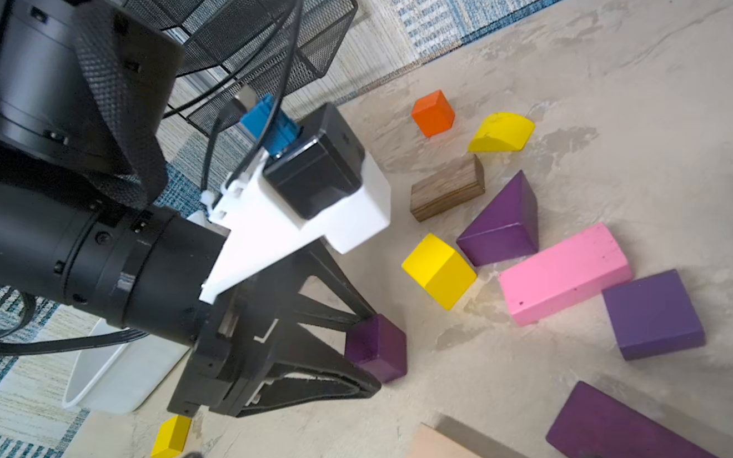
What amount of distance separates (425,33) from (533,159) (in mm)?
308

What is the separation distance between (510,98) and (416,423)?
0.868 feet

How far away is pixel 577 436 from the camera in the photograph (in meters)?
0.141

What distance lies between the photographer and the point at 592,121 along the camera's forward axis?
25.5cm

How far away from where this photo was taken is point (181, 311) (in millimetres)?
181

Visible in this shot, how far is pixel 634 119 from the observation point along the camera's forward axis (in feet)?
0.765

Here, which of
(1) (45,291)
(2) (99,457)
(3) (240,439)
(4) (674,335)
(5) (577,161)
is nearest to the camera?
(4) (674,335)

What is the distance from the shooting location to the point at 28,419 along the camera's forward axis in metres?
0.586

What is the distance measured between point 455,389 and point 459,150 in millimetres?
201

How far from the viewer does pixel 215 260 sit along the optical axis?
18.9 cm

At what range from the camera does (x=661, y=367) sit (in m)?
0.148

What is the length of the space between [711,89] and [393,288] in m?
0.228

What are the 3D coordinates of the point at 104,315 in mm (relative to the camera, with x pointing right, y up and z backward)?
(-121, -39, -181)

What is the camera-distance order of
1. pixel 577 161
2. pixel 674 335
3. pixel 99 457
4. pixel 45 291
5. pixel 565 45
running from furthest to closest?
pixel 99 457
pixel 565 45
pixel 577 161
pixel 45 291
pixel 674 335

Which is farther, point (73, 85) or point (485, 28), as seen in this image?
point (485, 28)

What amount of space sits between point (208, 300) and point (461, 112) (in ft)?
0.939

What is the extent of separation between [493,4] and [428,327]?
378mm

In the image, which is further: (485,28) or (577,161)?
(485,28)

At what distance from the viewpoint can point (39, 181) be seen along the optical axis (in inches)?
6.79

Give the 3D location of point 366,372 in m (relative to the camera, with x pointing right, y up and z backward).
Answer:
(0.001, -0.078, -0.211)

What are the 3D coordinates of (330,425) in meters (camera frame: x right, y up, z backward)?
(-0.024, -0.127, -0.249)

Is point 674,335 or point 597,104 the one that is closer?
point 674,335

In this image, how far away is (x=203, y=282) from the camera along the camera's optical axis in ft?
0.598
